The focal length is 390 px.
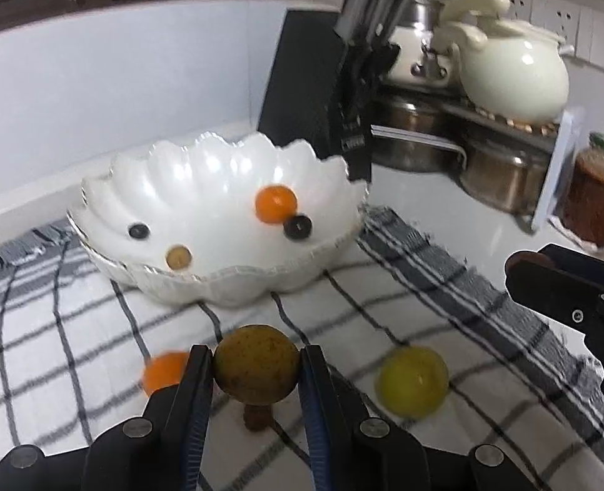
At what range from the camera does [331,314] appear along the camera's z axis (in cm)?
31.8

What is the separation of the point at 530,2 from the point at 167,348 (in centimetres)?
70.6

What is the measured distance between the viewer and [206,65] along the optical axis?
47.8 cm

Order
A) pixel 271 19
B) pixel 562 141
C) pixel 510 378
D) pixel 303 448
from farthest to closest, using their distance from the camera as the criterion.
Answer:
pixel 271 19 → pixel 562 141 → pixel 510 378 → pixel 303 448

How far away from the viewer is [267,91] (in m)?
0.488

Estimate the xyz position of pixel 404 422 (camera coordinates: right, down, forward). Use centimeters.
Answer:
(7.3, 11.9, 23.6)

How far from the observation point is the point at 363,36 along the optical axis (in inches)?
14.86

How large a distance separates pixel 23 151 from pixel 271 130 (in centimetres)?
32.6

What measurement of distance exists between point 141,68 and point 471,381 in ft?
1.607

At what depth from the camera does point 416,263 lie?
1.262 ft

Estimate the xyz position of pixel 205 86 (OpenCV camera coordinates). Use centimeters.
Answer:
(-13.0, -22.4, 49.5)

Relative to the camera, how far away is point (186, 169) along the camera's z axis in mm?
451

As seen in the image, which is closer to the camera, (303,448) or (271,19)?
(303,448)

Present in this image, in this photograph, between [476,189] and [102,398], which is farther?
[476,189]

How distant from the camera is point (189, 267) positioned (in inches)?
13.65

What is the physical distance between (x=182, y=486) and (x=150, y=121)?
19.30 inches

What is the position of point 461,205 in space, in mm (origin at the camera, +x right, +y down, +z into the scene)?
(226, -57, 507)

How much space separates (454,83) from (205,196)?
1.301ft

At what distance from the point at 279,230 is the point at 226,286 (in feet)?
0.497

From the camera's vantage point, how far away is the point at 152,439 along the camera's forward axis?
0.066 metres

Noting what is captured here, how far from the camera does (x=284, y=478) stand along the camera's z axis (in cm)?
19.9

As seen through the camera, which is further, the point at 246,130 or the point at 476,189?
the point at 246,130

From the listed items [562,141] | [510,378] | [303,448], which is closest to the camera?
[303,448]
